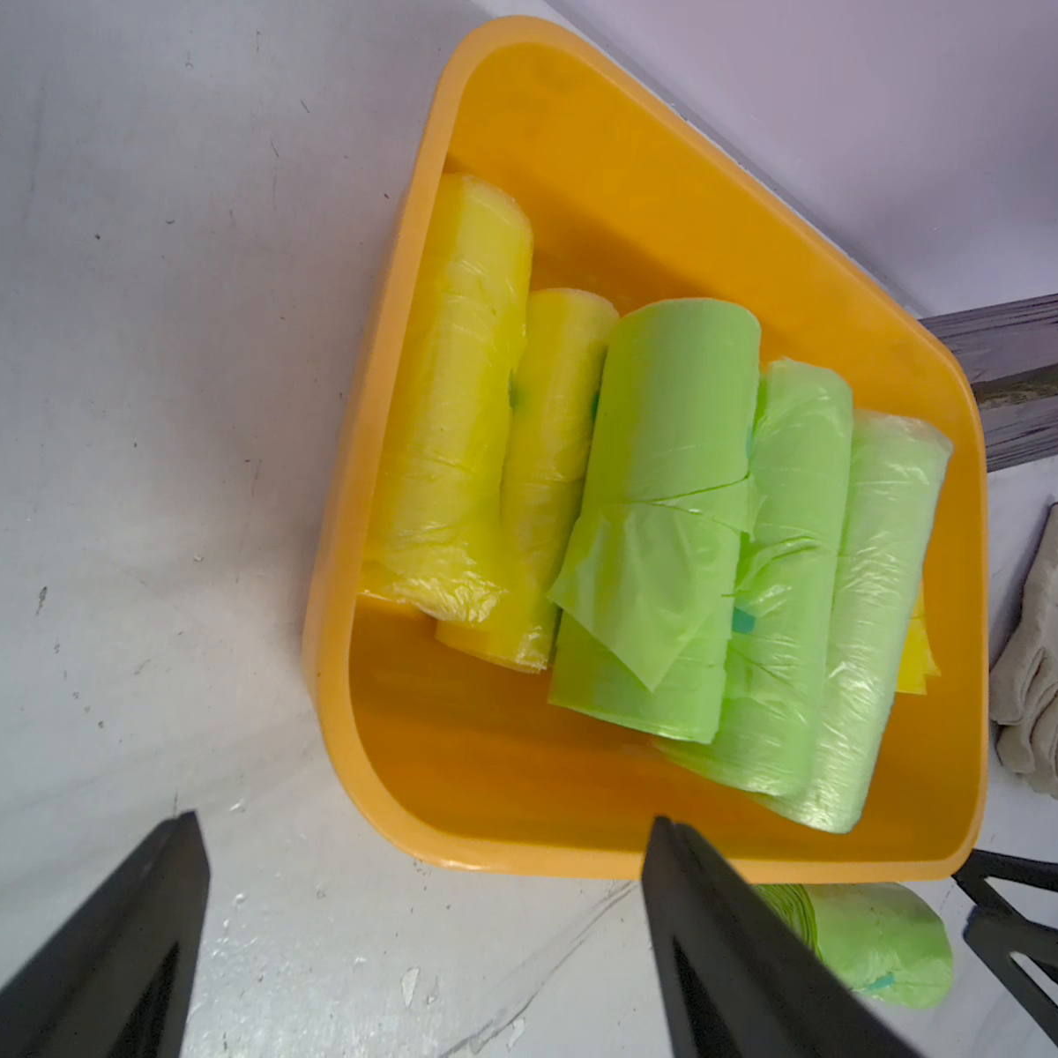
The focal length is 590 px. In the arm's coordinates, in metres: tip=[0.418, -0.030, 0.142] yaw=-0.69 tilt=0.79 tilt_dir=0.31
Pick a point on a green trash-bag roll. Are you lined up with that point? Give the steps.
Green trash-bag roll: pixel (641, 589)
Spot straight below the gripper: (345, 785)
Error right in the picture ≈ 0.078 m
Error up in the picture ≈ 0.045 m
Picture right, in the arm's axes = (cos(yaw), sin(yaw)) = (cos(-0.69), sin(-0.69)) = (0.771, -0.637)
Picture up, in the arm's axes = (-sin(yaw), cos(yaw)) = (0.637, 0.771)
Move = error right * picture right + error up * picture up = 0.078 * (0.771, -0.637) + 0.045 * (0.637, 0.771) = (0.089, -0.015) m
Goal = tip + move = (0.418, -0.030) + (0.089, -0.015) = (0.507, -0.045) m
Distance to move = sqrt(0.089^2 + (-0.015)^2) = 0.090 m
Lined up (within 0.02 m)? 0.090 >= 0.02, so no
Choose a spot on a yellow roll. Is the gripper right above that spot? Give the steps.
Yellow roll: pixel (570, 317)
Spot straight below the gripper: (345, 785)
Error right in the picture ≈ 0.087 m
Error up in the picture ≈ 0.140 m
Picture right, in the arm's axes = (cos(yaw), sin(yaw)) = (cos(-0.69), sin(-0.69)) = (0.771, -0.637)
Picture up, in the arm's axes = (-sin(yaw), cos(yaw)) = (0.637, 0.771)
Move = error right * picture right + error up * picture up = 0.087 * (0.771, -0.637) + 0.140 * (0.637, 0.771) = (0.156, 0.053) m
Goal = tip + move = (0.418, -0.030) + (0.156, 0.053) = (0.574, 0.023) m
Distance to move = sqrt(0.156^2 + 0.053^2) = 0.165 m
Lined up (within 0.02 m)? 0.165 >= 0.02, so no
